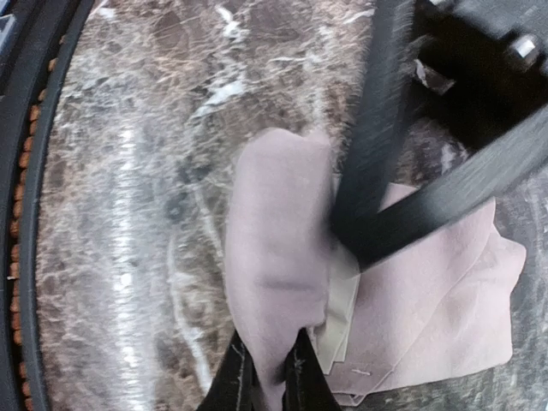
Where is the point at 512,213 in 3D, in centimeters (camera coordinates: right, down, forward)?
(16.3, 0.5, 14.6)

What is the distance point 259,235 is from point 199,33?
11.5 centimetres

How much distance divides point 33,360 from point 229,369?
92 mm

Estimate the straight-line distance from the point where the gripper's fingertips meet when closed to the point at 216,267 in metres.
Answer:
0.04

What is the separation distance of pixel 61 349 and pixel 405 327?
0.15m

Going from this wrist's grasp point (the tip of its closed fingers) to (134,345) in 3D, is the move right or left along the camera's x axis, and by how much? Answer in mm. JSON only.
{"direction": "left", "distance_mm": 50}

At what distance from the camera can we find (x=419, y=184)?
0.13m

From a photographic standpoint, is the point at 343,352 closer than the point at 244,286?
No

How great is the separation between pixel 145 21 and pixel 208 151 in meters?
0.09

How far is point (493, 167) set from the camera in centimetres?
4.3

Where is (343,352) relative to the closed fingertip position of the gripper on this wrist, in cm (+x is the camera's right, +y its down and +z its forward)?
(3.2, 0.9, 1.6)

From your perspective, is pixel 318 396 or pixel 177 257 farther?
pixel 177 257

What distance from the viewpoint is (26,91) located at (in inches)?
4.21

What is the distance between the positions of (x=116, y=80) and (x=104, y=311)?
0.10m

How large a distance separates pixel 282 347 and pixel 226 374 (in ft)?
0.06

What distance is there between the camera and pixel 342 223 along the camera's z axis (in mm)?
62

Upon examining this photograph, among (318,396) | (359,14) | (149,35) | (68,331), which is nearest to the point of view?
(318,396)

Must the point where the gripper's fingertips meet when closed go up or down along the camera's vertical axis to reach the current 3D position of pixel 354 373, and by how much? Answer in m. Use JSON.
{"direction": "down", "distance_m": 0.020}

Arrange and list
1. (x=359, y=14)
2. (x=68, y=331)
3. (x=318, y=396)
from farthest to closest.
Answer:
(x=359, y=14), (x=68, y=331), (x=318, y=396)

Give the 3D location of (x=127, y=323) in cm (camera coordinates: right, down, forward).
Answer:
(-5.3, 4.4, 9.6)

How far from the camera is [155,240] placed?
0.347 ft

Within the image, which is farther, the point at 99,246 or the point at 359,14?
the point at 359,14

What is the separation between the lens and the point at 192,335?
100 millimetres

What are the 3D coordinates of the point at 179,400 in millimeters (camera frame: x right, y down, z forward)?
(-33, 75, 93)

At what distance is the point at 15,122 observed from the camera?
0.10 meters

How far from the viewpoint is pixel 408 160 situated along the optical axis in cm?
13.6

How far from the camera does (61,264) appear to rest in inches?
3.77
